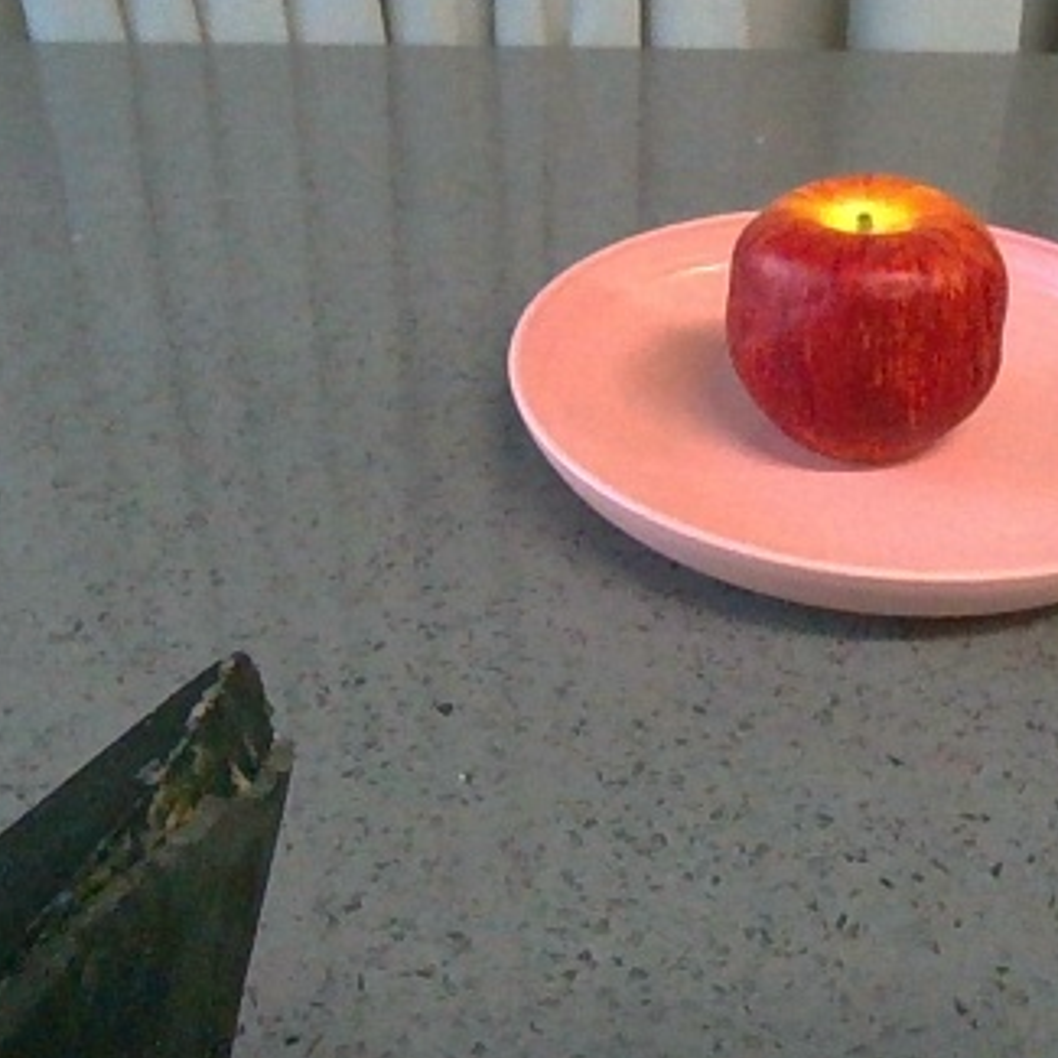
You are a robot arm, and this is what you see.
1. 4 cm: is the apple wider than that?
Yes.
